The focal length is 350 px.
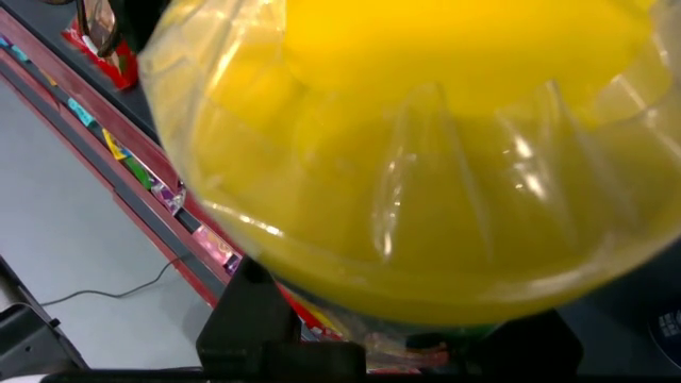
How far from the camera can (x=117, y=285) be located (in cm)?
120.5

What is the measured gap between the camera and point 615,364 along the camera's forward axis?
0.28 metres

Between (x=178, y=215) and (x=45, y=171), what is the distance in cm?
104.2

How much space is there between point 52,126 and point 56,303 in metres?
0.77

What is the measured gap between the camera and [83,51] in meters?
0.48

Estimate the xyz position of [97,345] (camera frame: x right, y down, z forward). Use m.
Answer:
(-0.773, 0.478, 1.120)

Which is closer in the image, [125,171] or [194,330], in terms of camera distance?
[125,171]

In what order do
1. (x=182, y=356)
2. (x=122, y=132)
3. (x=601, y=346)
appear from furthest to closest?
(x=182, y=356) → (x=122, y=132) → (x=601, y=346)

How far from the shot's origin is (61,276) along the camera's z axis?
122.5 cm

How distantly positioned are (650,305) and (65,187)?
68.57 inches

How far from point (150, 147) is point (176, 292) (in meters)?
0.95

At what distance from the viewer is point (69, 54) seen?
1.570 ft

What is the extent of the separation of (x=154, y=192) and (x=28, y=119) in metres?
1.23

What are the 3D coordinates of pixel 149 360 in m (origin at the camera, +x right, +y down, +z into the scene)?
(-0.596, 0.515, 1.098)

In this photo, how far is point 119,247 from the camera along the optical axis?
1.27 meters

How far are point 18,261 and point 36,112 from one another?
68.6 cm

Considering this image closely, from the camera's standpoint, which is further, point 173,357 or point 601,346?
point 173,357

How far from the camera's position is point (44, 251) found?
49.91 inches

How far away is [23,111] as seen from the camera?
158.7 cm

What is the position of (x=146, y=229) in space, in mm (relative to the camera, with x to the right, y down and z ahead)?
(-677, 120, 1225)

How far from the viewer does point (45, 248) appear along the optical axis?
50.17 inches

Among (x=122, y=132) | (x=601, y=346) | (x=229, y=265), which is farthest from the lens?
(x=229, y=265)

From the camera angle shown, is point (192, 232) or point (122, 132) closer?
point (122, 132)
